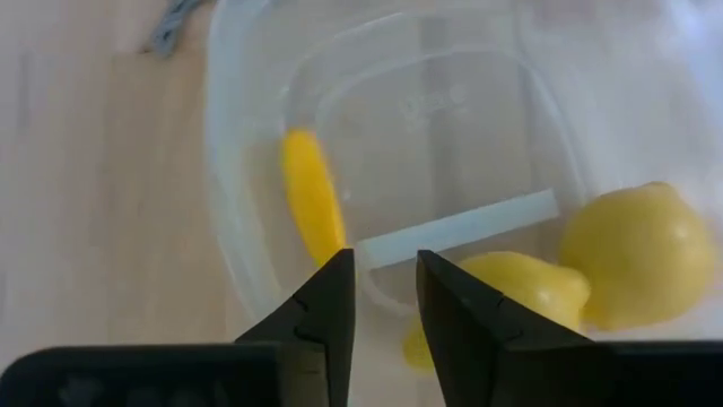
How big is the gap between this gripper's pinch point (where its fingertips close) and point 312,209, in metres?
0.039

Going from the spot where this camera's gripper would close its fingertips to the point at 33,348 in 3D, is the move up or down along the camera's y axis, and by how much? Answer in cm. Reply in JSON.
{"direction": "down", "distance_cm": 3.8}

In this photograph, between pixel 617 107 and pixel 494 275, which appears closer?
pixel 494 275

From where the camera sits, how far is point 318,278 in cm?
8.3

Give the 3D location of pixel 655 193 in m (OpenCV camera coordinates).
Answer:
(0.100, -0.002, 0.123)

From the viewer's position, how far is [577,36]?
160 millimetres

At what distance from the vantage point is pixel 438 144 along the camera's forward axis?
15.4cm

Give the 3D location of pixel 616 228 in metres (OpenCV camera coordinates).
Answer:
(0.084, 0.009, 0.119)

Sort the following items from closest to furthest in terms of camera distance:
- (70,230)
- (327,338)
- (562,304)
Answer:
(327,338) < (562,304) < (70,230)

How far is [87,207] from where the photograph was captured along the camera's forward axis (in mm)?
145

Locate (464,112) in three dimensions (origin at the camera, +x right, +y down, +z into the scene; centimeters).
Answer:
(4.5, -3.8, 15.6)

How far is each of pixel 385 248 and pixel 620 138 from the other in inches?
4.59

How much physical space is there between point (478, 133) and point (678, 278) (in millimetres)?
83

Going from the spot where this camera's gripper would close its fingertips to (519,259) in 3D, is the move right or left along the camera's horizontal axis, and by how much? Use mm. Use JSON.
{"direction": "right", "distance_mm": 40}

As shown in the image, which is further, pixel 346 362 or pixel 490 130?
pixel 490 130

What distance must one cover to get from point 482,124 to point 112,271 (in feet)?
0.532

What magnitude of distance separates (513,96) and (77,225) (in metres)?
0.187

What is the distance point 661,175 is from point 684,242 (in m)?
0.066

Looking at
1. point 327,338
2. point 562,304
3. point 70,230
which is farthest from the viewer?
point 70,230

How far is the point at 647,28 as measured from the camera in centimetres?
16.8

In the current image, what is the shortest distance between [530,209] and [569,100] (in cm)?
5.3

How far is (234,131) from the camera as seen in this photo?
0.150 meters

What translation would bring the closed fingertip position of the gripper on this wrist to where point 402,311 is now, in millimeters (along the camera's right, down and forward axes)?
(7, 27, 41)

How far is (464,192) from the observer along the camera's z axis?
153 mm

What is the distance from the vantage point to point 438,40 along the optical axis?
15.9 cm

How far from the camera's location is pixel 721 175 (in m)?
0.165

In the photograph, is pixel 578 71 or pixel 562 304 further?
pixel 578 71
